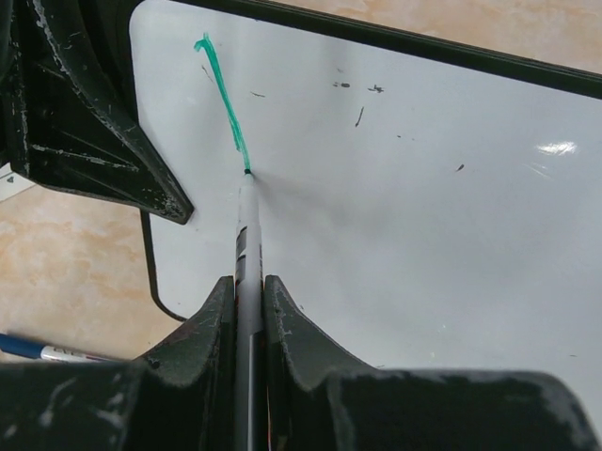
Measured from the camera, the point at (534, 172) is 15.5 centimeters away.
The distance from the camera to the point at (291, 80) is 15.2 centimeters.
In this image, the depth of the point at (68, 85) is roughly 15.6 centimeters.
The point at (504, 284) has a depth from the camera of 19.3 centimeters.
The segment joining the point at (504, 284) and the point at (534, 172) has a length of 6.1 centimeters.
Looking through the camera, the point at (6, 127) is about 16.2 centimeters away.
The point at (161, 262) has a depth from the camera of 23.9 centimeters.
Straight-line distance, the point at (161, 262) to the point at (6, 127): 10.9 centimeters.
